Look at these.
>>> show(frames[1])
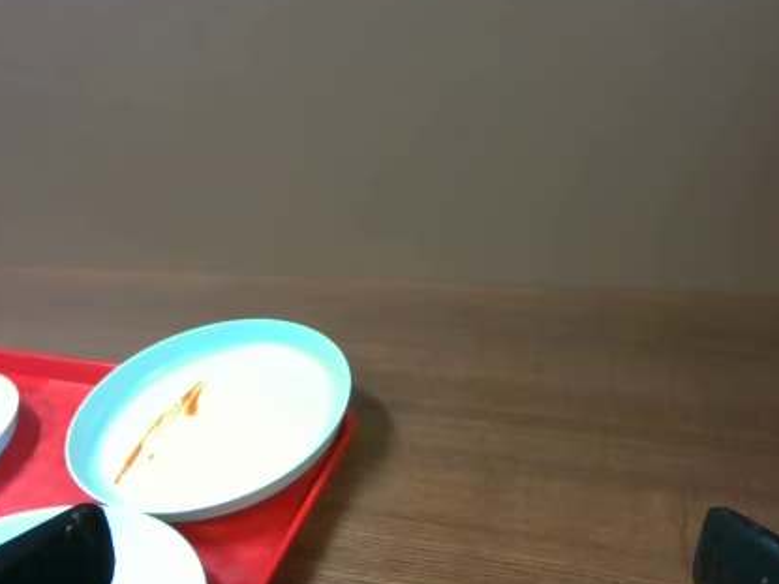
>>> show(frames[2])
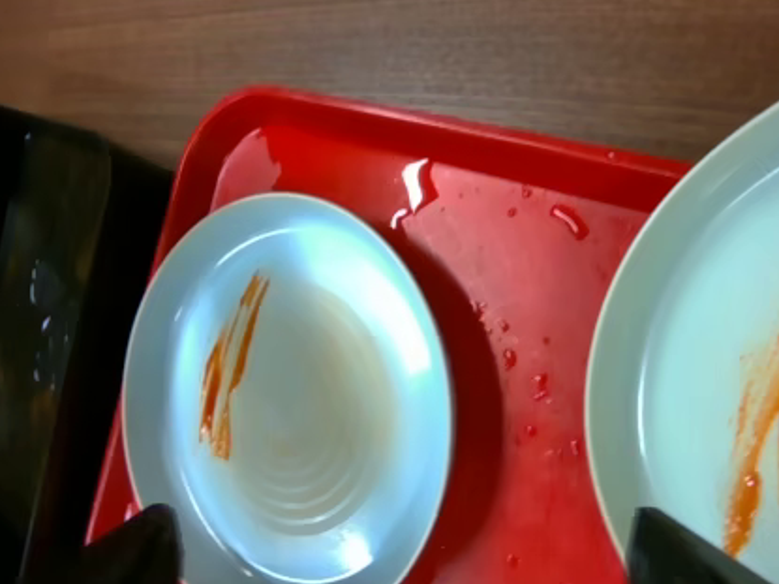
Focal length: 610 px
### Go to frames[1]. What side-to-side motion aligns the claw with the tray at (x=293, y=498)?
65 millimeters left

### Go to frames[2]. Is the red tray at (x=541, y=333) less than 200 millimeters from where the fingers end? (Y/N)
Y

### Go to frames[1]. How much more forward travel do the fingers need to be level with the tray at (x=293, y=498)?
202 millimeters

